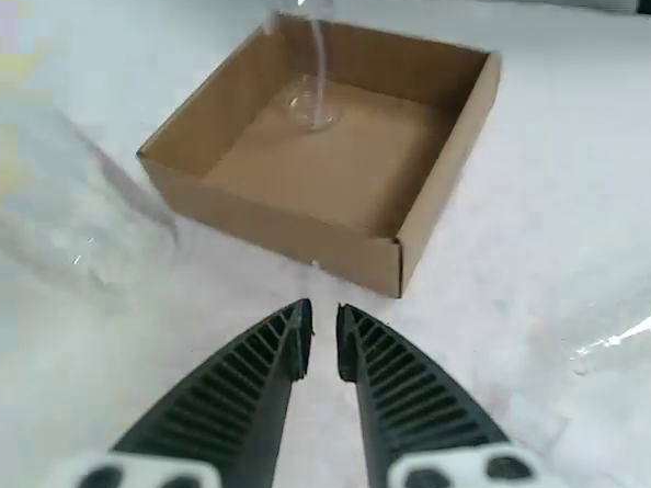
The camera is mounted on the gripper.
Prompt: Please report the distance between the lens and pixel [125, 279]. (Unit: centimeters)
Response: Around 34.0 centimeters

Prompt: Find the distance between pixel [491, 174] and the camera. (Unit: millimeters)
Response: Around 363 millimeters

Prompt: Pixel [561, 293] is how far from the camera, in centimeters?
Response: Around 30.2 centimeters

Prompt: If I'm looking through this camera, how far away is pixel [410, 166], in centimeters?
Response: Around 38.9 centimeters

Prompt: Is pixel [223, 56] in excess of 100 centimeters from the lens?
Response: Nope

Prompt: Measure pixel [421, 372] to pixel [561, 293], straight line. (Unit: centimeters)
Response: Around 23.3 centimeters

